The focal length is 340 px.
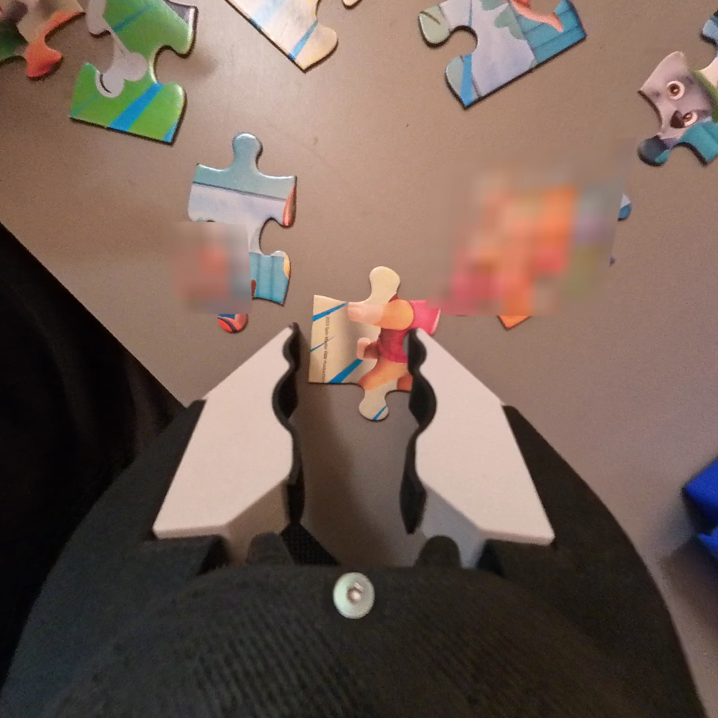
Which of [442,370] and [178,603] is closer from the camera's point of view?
[178,603]

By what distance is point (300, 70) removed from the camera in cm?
15.0

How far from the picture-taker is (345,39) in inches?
5.87

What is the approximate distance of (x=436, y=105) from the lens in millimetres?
151

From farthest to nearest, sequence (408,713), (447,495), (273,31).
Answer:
(273,31) → (447,495) → (408,713)

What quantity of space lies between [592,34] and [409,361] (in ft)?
0.544

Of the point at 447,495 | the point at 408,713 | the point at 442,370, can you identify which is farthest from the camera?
the point at 442,370

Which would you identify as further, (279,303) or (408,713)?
(279,303)

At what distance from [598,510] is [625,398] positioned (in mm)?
120

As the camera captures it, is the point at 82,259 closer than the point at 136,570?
No

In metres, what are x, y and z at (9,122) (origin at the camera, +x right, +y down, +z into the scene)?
(-0.154, -0.104, 0.149)

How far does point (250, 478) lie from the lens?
0.233 ft

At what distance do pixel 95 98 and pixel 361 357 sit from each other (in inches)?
6.37

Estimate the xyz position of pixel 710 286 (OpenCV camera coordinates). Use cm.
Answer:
(15.9, -3.2, 15.6)

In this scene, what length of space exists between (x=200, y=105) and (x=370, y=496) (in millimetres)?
192

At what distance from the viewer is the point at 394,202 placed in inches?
6.02

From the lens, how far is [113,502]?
0.066 m

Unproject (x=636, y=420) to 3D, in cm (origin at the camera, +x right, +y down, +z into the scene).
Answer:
(12.9, 2.9, 15.9)

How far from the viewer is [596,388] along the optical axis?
15.8cm

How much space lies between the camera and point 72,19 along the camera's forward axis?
146 millimetres

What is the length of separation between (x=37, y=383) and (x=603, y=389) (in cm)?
28.3

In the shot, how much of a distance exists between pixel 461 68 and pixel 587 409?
162mm

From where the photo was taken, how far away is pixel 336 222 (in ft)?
0.503
